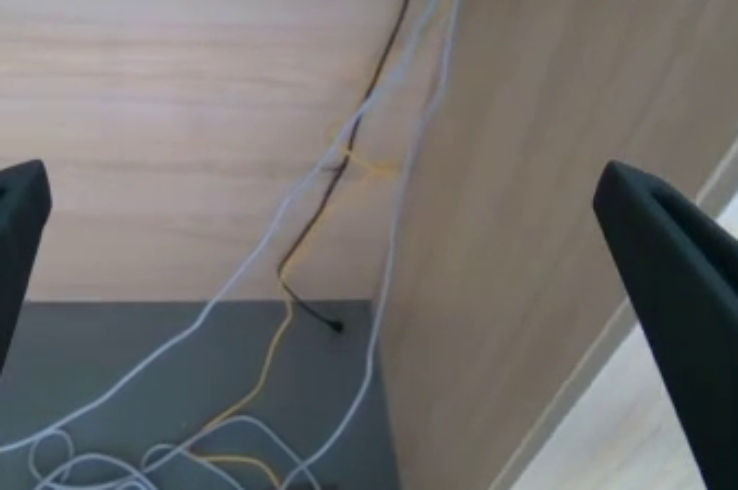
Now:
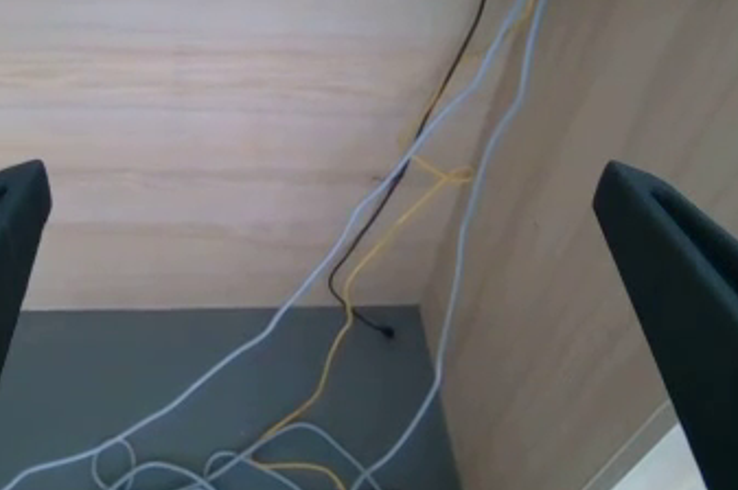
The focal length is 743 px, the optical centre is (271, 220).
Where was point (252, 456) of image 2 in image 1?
[190, 448]
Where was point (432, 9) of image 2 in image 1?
[357, 1]
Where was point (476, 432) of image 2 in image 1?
[411, 425]
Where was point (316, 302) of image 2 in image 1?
[256, 296]
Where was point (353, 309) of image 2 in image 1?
[298, 303]
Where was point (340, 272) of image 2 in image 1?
[286, 265]
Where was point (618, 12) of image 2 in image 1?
[524, 2]
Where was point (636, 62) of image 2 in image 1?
[537, 52]
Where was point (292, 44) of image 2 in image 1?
[219, 35]
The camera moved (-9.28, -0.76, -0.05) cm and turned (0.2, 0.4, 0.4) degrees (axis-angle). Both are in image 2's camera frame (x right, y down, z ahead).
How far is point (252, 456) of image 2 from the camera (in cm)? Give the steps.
Match in image 1: (190, 448)
Lens distortion: small
With the camera's turn undone = (190, 448) rotated by (-0.2, -0.4, -0.4) degrees = (186, 452)
Shift in x = 186 - 252 = -66 px
Pixels from centre = 186 - 271 = -85 px
Depth = (focal length × move right - pixels from centre × move ahead) / shift = (743 × (-9.28) - (-85) × (-0.05)) / (-66) = (-6895.04 - 4.25) / (-66) = -6899.29 / (-66) = 104.5 cm
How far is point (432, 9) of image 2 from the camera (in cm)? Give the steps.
Match in image 1: (357, 1)
Lens distortion: small
With the camera's turn undone = (357, 1) rotated by (-0.2, -0.4, -0.4) degrees = (350, 3)
Shift in x = 350 - 432 = -82 px
Pixels from centre = 350 - 271 = 79 px
Depth = (focal length × move right - pixels from centre × move ahead) / shift = (743 × (-9.28) - 79 × (-0.05)) / (-82) = (-6895.04 - (-3.95)) / (-82) = -6891.09 / (-82) = 84.0 cm
